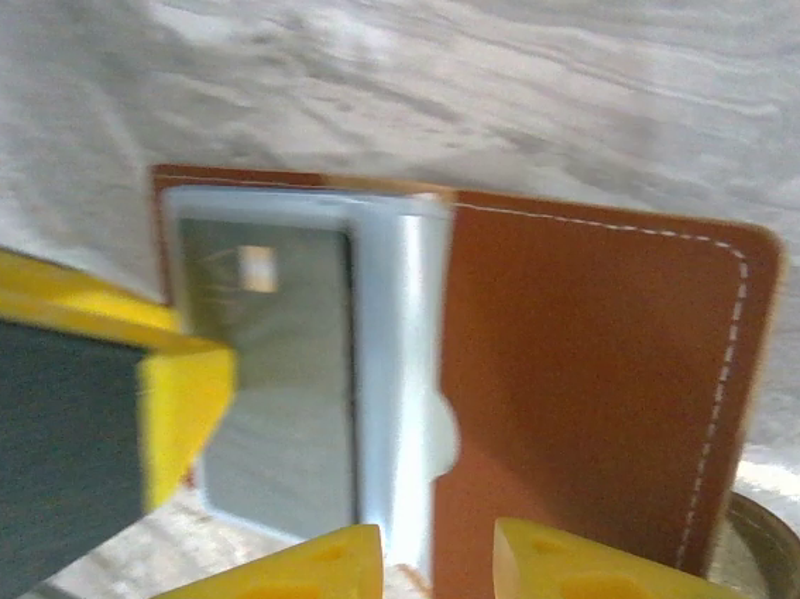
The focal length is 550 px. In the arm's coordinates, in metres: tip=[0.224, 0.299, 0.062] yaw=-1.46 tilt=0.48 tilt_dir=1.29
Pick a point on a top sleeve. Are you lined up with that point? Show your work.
Top sleeve: pixel (284, 393)
Where the gripper would land: (498, 467)
Offset right in the picture ≈ -0.056 m
Offset up in the picture ≈ 0.009 m
Picture right, in the arm's axes = (cos(yaw), sin(yaw)) = (cos(-1.46), sin(-1.46)) = (0.111, -0.994)
Picture up, in the arm's axes = (-sin(yaw), cos(yaw)) = (0.994, 0.111)
Move = offset right × picture right + offset up × picture up = -0.056 × (0.111, -0.994) + 0.009 × (0.994, 0.111) = (0.003, 0.057) m
Goal = tip + move = (0.224, 0.299) + (0.003, 0.057) = (0.227, 0.356) m
Distance to move = √(0.003² + 0.057²) = 0.057 m
Lined up (within 0.02 m)? 0.057 ≥ 0.02, so no
